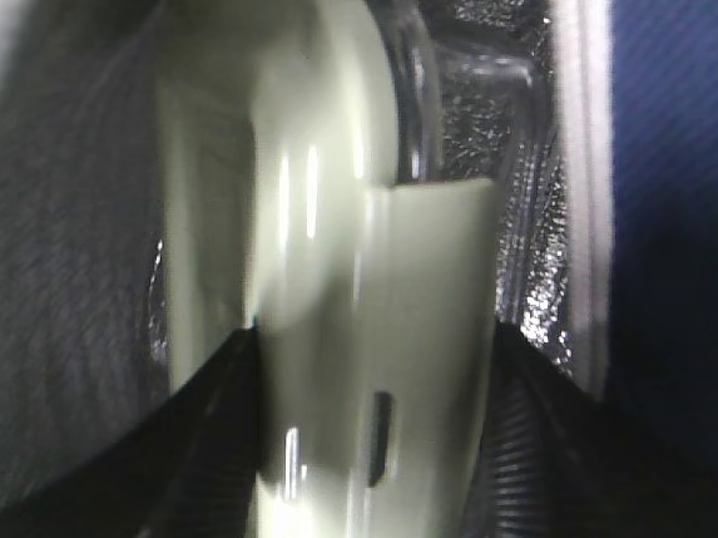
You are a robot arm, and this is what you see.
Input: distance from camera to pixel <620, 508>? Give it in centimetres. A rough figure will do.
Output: Around 6cm.
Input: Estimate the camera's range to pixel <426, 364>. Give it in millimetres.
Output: 92mm.
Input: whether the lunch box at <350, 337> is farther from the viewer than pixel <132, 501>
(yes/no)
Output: yes
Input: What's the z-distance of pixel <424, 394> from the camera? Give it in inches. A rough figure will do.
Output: The depth is 4in.
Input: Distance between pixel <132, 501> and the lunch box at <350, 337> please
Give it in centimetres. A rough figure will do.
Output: Approximately 4cm.
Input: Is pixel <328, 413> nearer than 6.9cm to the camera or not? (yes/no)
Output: no
